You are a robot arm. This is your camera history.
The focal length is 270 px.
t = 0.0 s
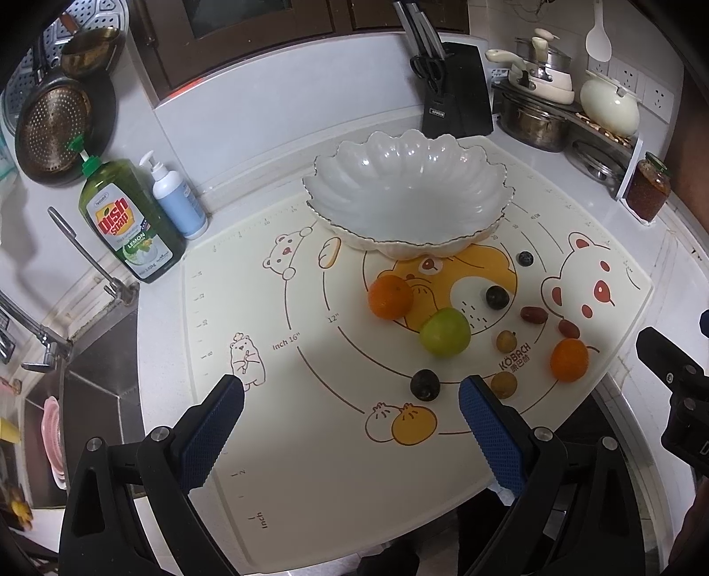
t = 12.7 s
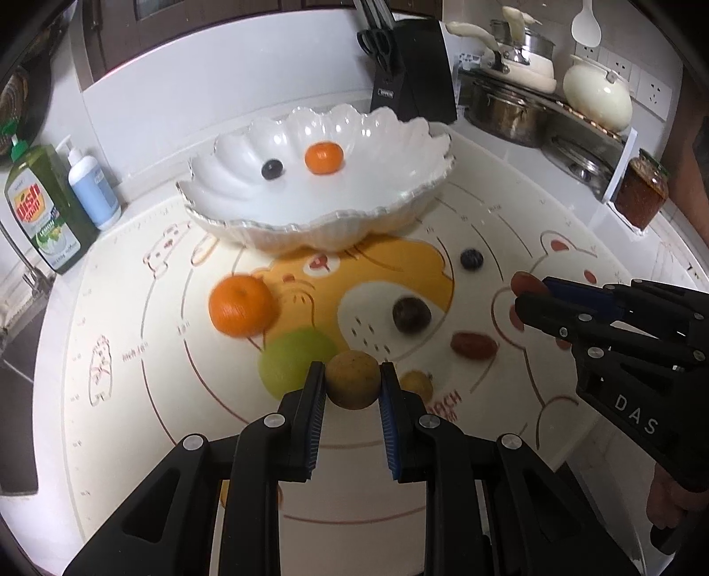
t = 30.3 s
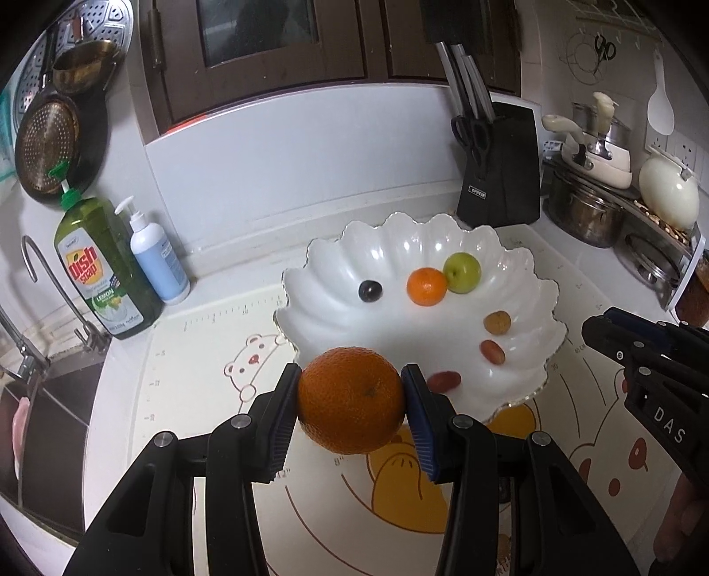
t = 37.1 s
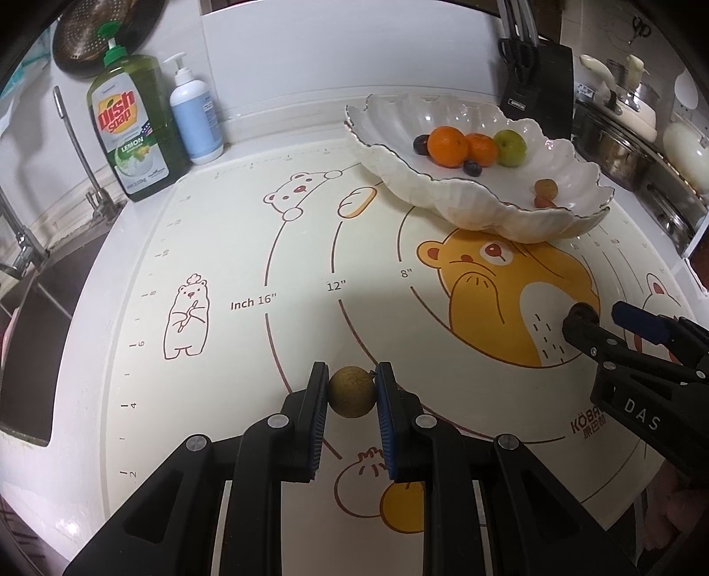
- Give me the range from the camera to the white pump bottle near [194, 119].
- 26.8 centimetres.
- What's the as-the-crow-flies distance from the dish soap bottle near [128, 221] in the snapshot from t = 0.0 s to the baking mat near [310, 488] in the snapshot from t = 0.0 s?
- 43.0 centimetres.
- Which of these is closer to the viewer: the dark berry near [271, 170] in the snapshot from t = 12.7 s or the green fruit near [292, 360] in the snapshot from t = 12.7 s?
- The green fruit.
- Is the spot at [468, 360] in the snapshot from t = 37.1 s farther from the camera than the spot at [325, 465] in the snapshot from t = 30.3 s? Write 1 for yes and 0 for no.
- 0
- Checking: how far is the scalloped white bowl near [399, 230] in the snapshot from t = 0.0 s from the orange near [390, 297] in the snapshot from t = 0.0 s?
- 12.8 centimetres.
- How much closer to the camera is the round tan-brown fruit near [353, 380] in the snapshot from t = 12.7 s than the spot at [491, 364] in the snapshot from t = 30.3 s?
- 13.1 centimetres.
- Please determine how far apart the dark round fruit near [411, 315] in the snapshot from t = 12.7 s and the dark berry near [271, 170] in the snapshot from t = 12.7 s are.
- 24.5 centimetres.
